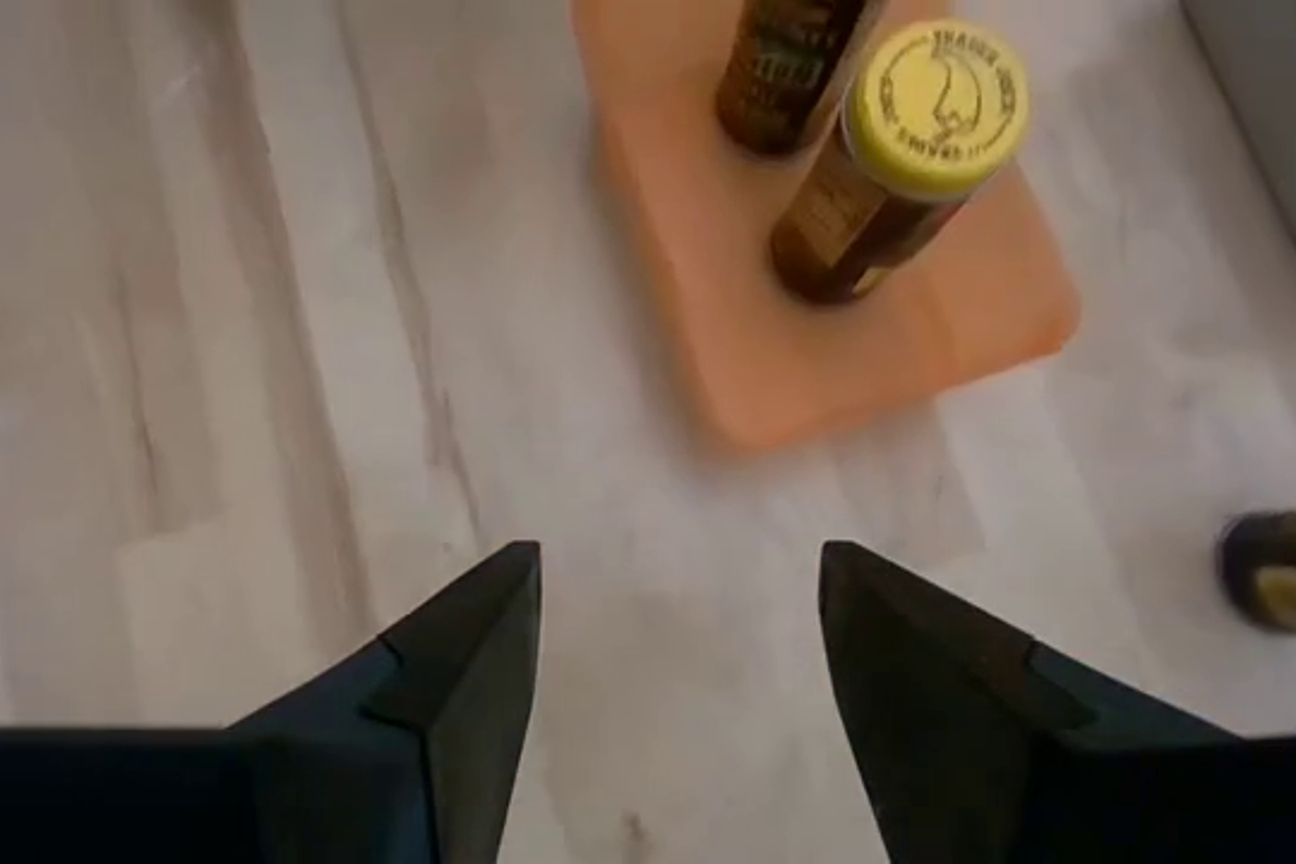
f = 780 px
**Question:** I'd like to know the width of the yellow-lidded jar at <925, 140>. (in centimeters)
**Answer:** 4.4 centimeters

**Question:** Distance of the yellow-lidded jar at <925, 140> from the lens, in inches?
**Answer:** 8.4 inches

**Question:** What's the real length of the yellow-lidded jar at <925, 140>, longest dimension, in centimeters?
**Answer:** 11.2 centimeters

